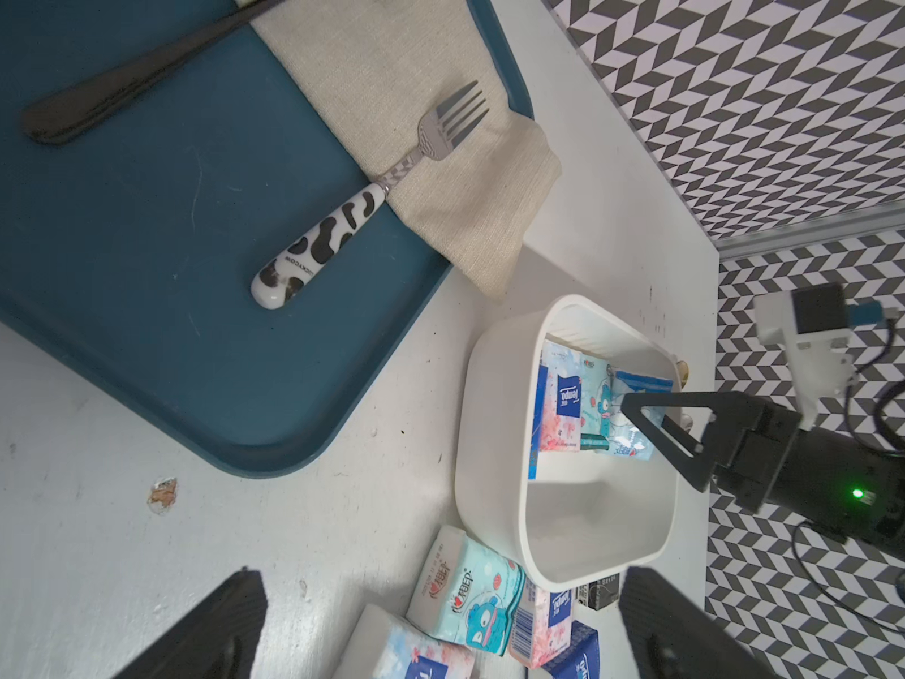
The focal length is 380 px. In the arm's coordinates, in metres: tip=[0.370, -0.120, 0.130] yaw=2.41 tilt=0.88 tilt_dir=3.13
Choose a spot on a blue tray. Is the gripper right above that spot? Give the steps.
Blue tray: pixel (115, 265)
Spot straight below the gripper: (258, 486)
Error right in the picture ≈ -0.056 m
Error up in the picture ≈ 0.087 m
Picture right, in the arm's axes = (cos(yaw), sin(yaw)) = (cos(2.41), sin(2.41)) = (-0.744, 0.668)
Picture up, in the arm's axes = (-sin(yaw), cos(yaw)) = (-0.668, -0.744)
Move = error right × picture right + error up × picture up = -0.056 × (-0.744, 0.668) + 0.087 × (-0.668, -0.744) = (-0.016, -0.102) m
New position = tip + move = (0.370, -0.120) + (-0.016, -0.102) = (0.354, -0.222) m
Length of the move = √((-0.016)² + (-0.102)²) = 0.103 m
Lined up (within 0.02 m)? 0.103 ≥ 0.02, so no
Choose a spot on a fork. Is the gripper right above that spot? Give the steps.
Fork: pixel (379, 189)
Spot straight below the gripper: (258, 486)
Error right in the picture ≈ 0.049 m
Error up in the picture ≈ 0.140 m
Picture right, in the arm's axes = (cos(yaw), sin(yaw)) = (cos(2.41), sin(2.41)) = (-0.744, 0.668)
Picture up, in the arm's axes = (-sin(yaw), cos(yaw)) = (-0.668, -0.744)
Move = error right × picture right + error up × picture up = 0.049 × (-0.744, 0.668) + 0.140 × (-0.668, -0.744) = (-0.130, -0.071) m
New position = tip + move = (0.370, -0.120) + (-0.130, -0.071) = (0.240, -0.191) m
Length of the move = √((-0.130)² + (-0.071)²) = 0.148 m
Lined up (within 0.02 m)? 0.148 ≥ 0.02, so no
